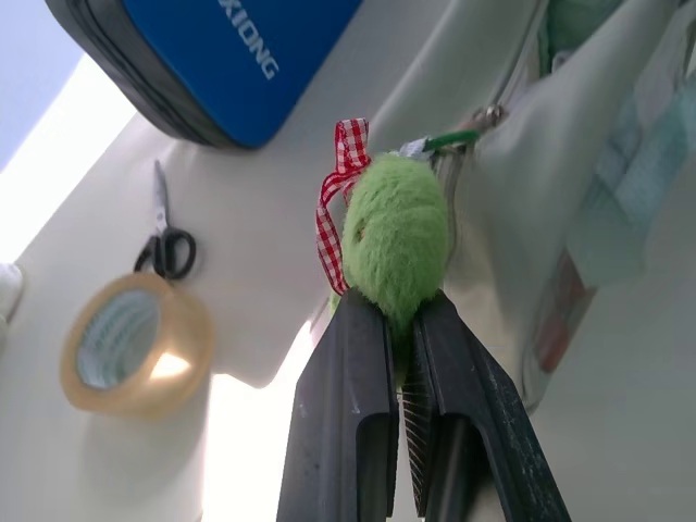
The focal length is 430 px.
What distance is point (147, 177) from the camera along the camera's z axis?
451mm

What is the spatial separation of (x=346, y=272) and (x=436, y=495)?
0.136ft

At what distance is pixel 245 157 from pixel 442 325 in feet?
1.205

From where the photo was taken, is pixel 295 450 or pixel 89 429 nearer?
pixel 295 450

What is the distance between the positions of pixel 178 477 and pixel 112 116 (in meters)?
0.457

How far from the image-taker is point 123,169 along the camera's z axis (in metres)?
0.477

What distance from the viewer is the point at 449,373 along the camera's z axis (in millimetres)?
66

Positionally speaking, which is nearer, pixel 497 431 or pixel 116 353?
pixel 497 431

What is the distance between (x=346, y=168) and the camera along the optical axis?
0.112 metres

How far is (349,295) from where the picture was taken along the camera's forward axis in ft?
0.264

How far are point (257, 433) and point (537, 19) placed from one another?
0.883 ft

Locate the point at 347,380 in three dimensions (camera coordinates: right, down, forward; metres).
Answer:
(0.000, 0.017, 0.064)

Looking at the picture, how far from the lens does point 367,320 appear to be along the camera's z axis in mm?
74

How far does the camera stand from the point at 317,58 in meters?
0.405

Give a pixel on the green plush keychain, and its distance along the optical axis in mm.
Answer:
(397,240), 75 mm

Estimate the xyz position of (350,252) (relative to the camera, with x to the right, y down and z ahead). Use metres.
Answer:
(0.000, -0.002, 0.080)

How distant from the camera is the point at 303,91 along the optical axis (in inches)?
16.21

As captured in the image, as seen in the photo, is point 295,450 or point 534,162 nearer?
point 295,450
